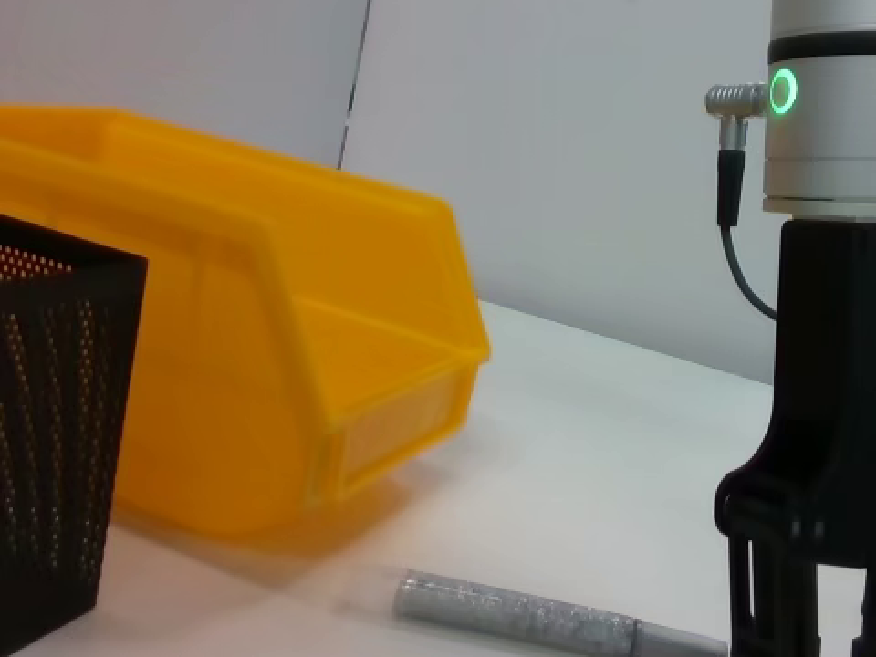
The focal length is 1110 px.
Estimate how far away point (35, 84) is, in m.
0.58
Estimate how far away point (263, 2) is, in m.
0.75
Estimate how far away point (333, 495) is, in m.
0.38
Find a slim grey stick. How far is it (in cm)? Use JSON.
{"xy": [531, 621], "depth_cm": 37.1}
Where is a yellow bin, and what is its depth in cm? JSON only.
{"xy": [276, 351], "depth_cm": 36.8}
